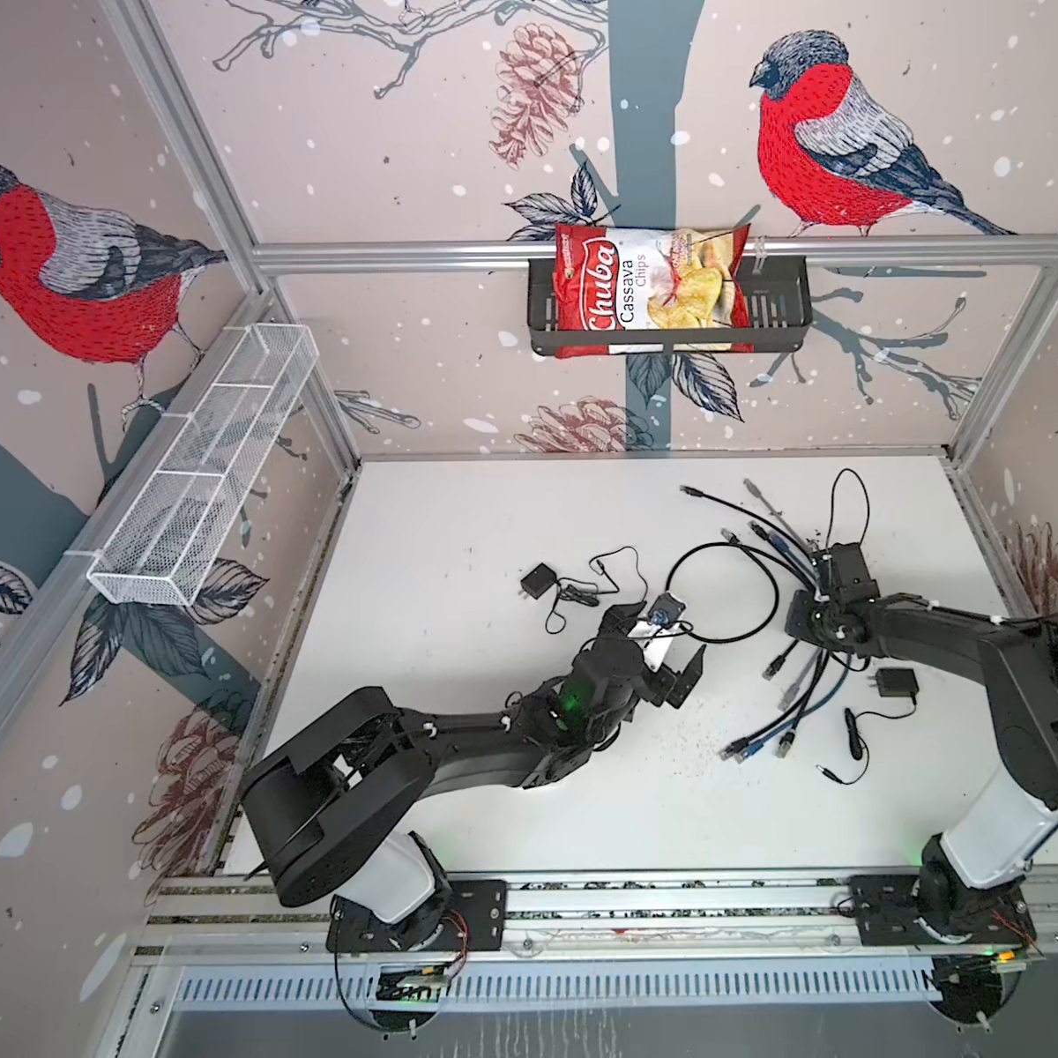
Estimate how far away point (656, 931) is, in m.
0.733
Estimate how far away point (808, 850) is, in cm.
79.3
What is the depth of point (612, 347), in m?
0.934
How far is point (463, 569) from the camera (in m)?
1.086
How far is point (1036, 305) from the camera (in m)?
1.028
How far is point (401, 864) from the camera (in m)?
0.578
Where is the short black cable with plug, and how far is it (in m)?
(857, 745), 0.865 m
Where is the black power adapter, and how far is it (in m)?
(538, 580), 1.040 m
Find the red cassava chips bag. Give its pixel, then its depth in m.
(607, 277), 0.909 m
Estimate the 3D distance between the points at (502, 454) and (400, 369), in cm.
25.4
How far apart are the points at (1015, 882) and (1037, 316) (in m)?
0.837
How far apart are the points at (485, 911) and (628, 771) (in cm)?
23.4
